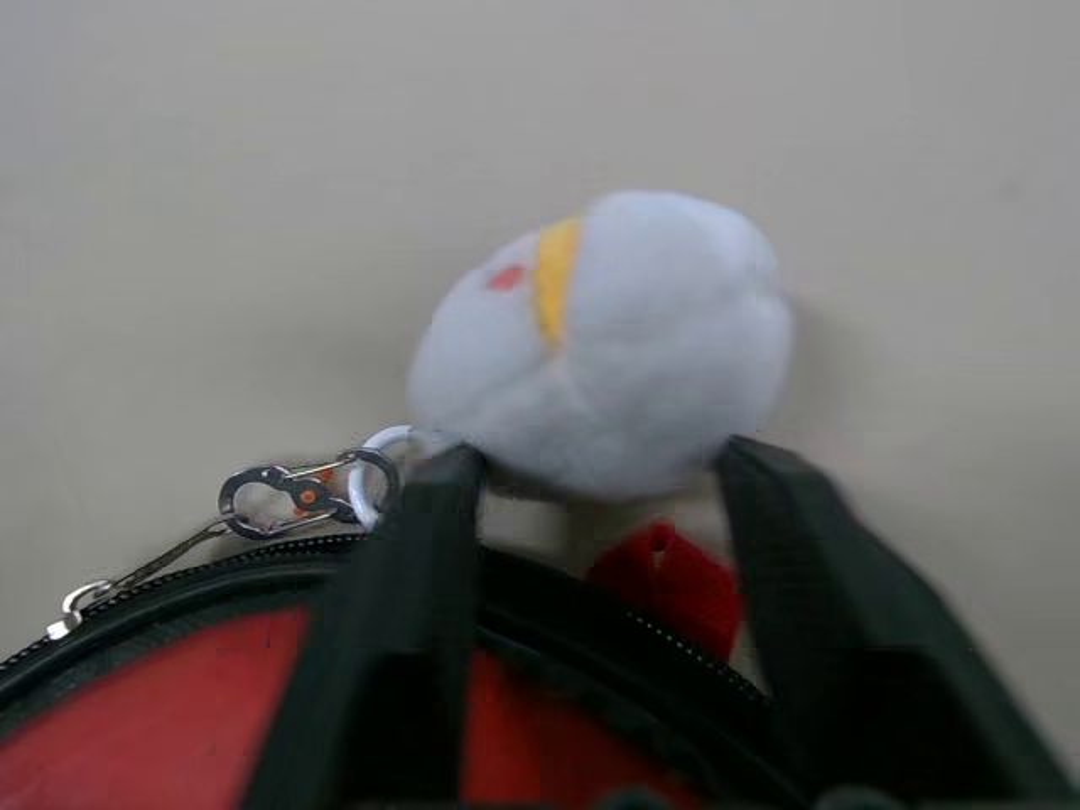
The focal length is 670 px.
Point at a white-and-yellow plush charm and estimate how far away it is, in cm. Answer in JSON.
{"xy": [601, 355], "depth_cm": 8.9}
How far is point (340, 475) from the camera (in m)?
0.127
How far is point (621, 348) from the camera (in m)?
0.089
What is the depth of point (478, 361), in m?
0.096
